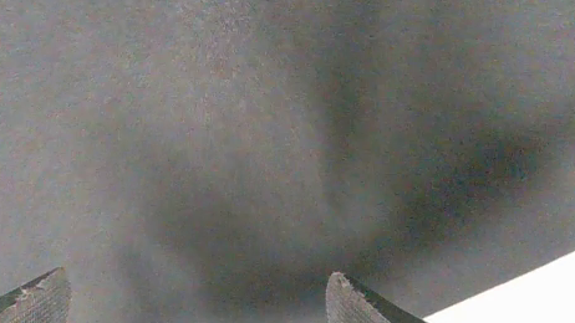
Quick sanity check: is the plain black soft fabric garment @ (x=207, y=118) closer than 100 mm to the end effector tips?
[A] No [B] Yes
B
